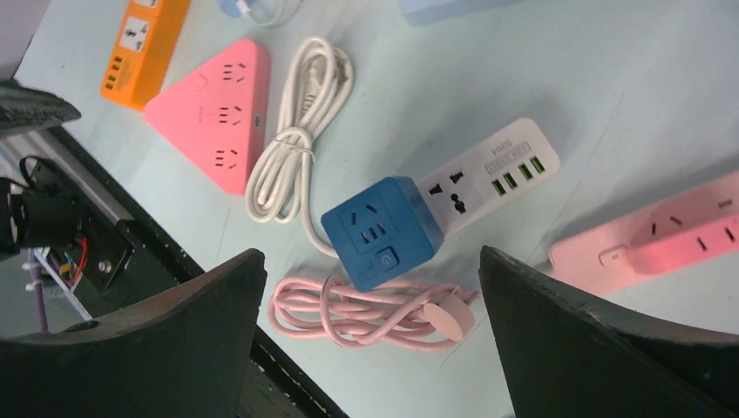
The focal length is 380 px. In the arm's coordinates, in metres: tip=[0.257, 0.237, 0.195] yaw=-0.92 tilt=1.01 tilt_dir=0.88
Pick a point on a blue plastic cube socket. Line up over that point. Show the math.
Blue plastic cube socket: pixel (381, 226)
Spot straight below the gripper: (420, 249)
Gap right in the image ~ -0.025 m
Gap up in the image ~ 0.014 m
Image right, in the arm's axes = (cos(yaw), sin(yaw)) = (cos(-0.92), sin(-0.92)) = (0.606, -0.796)
Image up, in the arm's axes = (-sin(yaw), cos(yaw)) = (0.796, 0.606)
Move = gap right * image right + gap up * image up = -0.025 * (0.606, -0.796) + 0.014 * (0.796, 0.606) = (-0.004, 0.028) m
Target = tip + move = (0.257, 0.237) + (-0.004, 0.028) = (0.253, 0.265) m
Length of the move = sqrt((-0.004)**2 + 0.028**2) = 0.028 m
Lined up before moving (within 0.02 m)? 0.028 >= 0.02, so no
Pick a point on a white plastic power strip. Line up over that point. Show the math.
White plastic power strip: pixel (511, 163)
Spot straight below the gripper: (420, 249)
Gap right in the image ~ 0.056 m
Gap up in the image ~ 0.063 m
Image right, in the arm's axes = (cos(yaw), sin(yaw)) = (cos(-0.92), sin(-0.92)) = (0.606, -0.796)
Image up, in the arm's axes = (-sin(yaw), cos(yaw)) = (0.796, 0.606)
Move = gap right * image right + gap up * image up = 0.056 * (0.606, -0.796) + 0.063 * (0.796, 0.606) = (0.084, -0.006) m
Target = tip + move = (0.257, 0.237) + (0.084, -0.006) = (0.341, 0.231) m
Length of the move = sqrt(0.084**2 + (-0.006)**2) = 0.084 m
Lined up before moving (within 0.02 m)? 0.084 >= 0.02, so no
